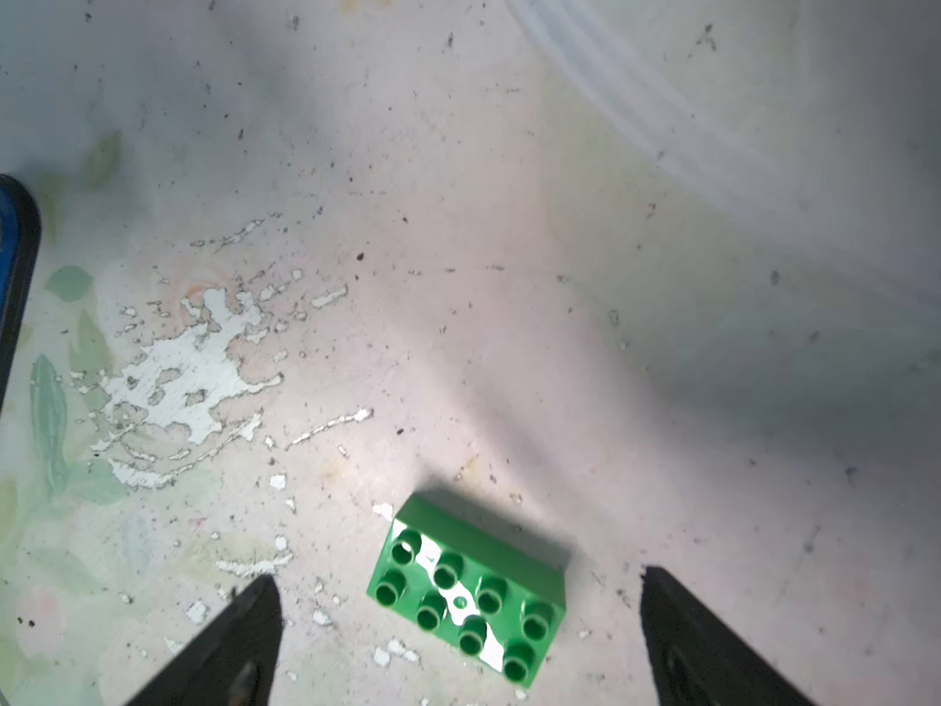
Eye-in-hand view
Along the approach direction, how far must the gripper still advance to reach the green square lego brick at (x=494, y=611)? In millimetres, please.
About 25 millimetres.
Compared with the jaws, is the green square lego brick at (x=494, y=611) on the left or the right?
Should be right.
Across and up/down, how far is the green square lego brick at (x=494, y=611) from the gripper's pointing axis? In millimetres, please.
It's 14 millimetres right and 45 millimetres down.
